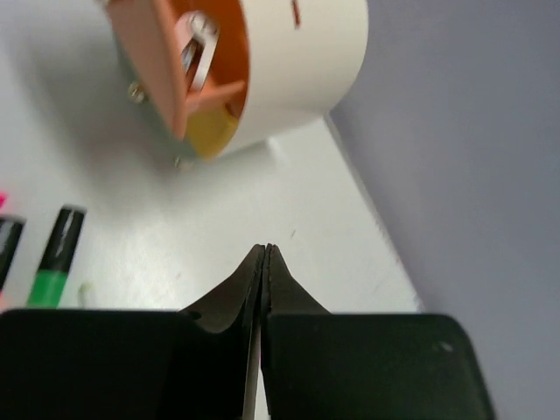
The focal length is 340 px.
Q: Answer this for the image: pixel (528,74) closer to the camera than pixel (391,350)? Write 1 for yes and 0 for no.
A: 0
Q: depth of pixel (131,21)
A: 0.236 metres
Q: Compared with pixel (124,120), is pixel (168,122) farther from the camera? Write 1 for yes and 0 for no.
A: 0
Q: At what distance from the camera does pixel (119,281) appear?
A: 0.375 metres
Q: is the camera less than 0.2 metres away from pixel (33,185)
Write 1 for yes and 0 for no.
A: 0
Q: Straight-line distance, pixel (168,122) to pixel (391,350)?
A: 0.258 metres
